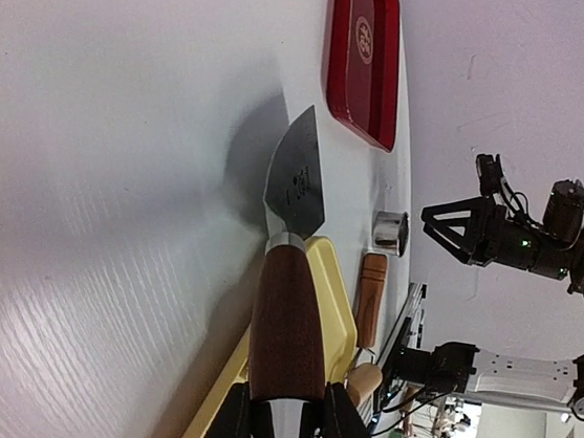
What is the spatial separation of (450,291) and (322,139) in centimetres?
55.1

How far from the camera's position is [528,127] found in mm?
497

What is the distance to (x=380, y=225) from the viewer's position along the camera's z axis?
44.4 centimetres

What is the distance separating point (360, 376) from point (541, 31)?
1.911 feet

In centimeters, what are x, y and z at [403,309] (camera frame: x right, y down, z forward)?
(22.3, 18.2, 67.8)

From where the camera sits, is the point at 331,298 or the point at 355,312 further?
the point at 355,312

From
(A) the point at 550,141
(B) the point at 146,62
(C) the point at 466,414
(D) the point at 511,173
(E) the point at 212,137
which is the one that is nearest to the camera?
(B) the point at 146,62

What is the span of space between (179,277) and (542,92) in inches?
23.49

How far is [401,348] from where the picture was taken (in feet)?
1.97

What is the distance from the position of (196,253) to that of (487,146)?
21.73 inches

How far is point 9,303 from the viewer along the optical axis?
0.327 ft

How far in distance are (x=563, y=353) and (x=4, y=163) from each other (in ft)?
3.04

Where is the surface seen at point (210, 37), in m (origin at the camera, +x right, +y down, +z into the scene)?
(-0.044, -0.098, 0.173)

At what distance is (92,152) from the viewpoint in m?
0.13

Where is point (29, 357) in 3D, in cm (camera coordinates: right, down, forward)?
(-10.2, 5.5, 10.6)

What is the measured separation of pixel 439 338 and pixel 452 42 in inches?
24.75

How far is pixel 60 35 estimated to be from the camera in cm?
10.4

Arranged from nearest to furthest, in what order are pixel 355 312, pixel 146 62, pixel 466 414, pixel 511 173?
pixel 146 62, pixel 355 312, pixel 511 173, pixel 466 414

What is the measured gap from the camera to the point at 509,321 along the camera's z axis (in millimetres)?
647

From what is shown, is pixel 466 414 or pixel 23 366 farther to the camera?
pixel 466 414

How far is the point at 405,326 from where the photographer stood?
65.1 cm

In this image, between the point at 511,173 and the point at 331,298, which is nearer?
the point at 331,298

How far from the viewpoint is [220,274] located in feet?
0.67
